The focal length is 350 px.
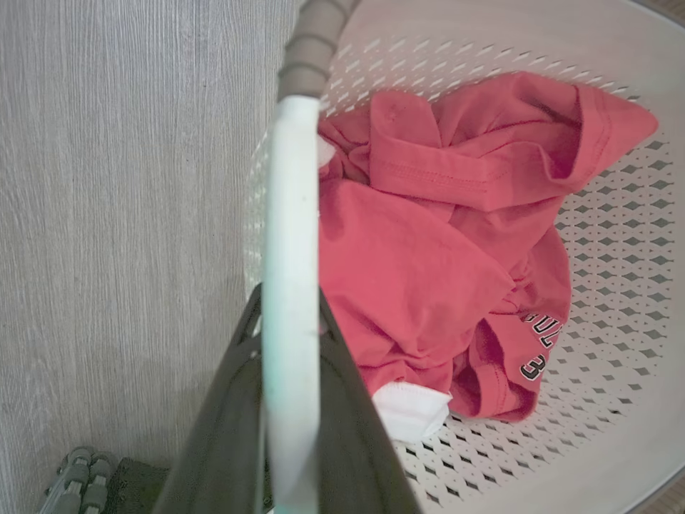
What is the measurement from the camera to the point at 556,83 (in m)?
0.18

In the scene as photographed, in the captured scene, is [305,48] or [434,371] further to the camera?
[434,371]

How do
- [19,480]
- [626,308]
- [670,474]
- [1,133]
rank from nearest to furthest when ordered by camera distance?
[670,474], [626,308], [1,133], [19,480]

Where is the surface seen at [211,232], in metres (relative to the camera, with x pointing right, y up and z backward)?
(-0.165, 0.032, -0.418)

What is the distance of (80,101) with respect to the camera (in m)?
0.33

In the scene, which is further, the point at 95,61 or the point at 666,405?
the point at 95,61

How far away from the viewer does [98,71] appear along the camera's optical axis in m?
0.33

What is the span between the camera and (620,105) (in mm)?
188

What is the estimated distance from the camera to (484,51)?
16.0 cm

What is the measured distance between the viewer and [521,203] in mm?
205

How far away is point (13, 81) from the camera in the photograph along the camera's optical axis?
29.8 cm

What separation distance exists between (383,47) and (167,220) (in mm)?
338

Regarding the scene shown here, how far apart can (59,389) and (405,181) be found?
444 millimetres

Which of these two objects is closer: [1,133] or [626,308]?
[626,308]

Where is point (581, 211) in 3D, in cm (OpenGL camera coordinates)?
(17.2, 3.3, -27.0)

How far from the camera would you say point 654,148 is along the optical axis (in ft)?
0.74

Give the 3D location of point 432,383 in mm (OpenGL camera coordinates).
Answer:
(52, -74, -214)

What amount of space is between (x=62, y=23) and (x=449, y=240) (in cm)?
43.9

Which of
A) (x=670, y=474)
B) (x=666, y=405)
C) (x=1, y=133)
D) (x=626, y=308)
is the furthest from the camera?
(x=1, y=133)

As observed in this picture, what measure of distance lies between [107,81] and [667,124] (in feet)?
1.56

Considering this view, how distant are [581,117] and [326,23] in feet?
0.55

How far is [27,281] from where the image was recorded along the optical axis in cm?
33.1

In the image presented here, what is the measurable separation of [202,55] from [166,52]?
0.04 m
